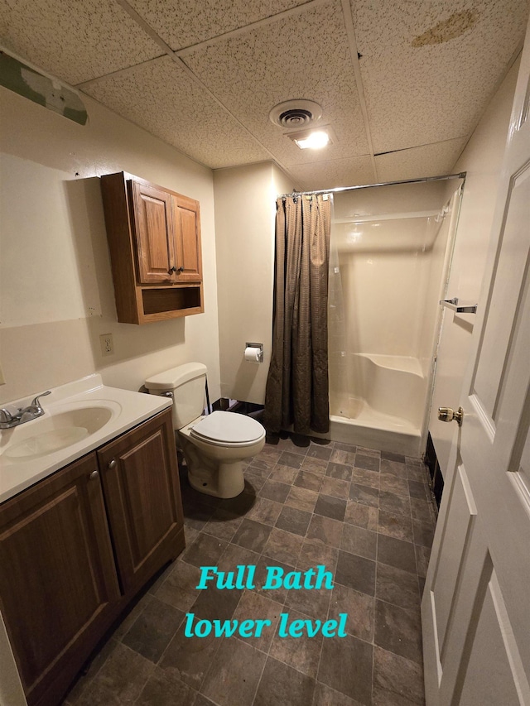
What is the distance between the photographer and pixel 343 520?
5.56ft

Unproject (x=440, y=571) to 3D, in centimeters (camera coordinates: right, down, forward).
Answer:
(60, 75, 98)

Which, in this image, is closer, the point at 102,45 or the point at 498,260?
the point at 498,260

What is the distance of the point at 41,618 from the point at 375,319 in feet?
9.72

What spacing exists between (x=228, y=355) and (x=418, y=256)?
6.58ft

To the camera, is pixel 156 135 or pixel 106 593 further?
pixel 156 135

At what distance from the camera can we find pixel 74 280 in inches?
53.4

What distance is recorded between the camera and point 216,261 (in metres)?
2.39

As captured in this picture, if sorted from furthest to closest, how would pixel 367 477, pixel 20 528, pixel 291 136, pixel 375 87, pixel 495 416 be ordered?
pixel 367 477 → pixel 291 136 → pixel 375 87 → pixel 20 528 → pixel 495 416

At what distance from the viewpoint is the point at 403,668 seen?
105 cm

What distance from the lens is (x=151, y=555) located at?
129cm

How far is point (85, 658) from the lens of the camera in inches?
40.1

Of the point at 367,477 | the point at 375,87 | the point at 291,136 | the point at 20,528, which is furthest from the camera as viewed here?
the point at 367,477

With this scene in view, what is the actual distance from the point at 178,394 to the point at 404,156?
2.20 metres

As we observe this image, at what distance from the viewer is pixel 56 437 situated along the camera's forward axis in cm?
121

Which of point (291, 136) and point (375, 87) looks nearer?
point (375, 87)

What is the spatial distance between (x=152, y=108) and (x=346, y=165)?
4.45ft

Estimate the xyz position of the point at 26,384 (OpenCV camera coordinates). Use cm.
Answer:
(-100, 13, 121)

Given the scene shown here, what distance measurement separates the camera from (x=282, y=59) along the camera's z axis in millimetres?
1101

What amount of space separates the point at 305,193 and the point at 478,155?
105cm

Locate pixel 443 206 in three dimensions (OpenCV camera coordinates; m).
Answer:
(1.45, -1.19, 2.33)

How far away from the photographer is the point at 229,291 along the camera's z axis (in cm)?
241

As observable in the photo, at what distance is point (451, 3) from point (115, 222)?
1.49 meters
